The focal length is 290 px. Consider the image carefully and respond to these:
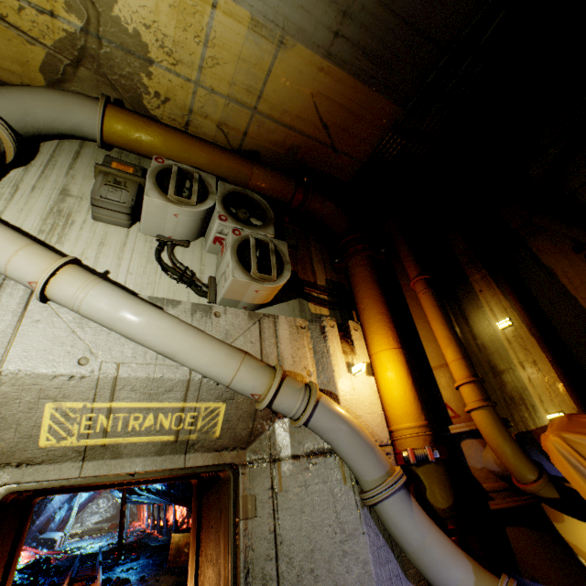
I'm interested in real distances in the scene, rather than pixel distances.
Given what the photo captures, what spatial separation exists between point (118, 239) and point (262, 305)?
1.92 m

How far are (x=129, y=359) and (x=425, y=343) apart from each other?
375 cm

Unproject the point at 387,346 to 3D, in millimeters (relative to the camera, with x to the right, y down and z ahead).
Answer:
(1260, 712, 3895)

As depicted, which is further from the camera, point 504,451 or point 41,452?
point 504,451

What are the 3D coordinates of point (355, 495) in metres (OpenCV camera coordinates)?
(0.61, 1.97, 2.84)

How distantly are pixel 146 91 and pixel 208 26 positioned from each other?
1233 millimetres

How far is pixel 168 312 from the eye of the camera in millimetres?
2762

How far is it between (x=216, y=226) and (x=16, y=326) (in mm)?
2158

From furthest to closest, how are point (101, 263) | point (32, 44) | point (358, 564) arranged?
point (32, 44) > point (101, 263) > point (358, 564)

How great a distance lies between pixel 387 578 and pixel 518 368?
3.29 metres

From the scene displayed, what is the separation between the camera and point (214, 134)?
4.80m

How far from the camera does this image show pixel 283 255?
3.87m

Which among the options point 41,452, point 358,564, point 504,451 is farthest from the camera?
point 504,451

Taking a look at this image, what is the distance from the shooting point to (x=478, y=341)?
4824mm

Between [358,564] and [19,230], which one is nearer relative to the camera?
[358,564]

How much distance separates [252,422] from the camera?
318 centimetres

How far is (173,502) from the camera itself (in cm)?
1473

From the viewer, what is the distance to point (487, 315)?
477cm

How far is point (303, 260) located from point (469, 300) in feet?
9.70

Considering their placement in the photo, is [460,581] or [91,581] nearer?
[460,581]

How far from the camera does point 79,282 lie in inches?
98.0

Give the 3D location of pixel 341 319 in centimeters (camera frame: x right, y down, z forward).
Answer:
(76, 41, 465)

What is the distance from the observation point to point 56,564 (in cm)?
1334
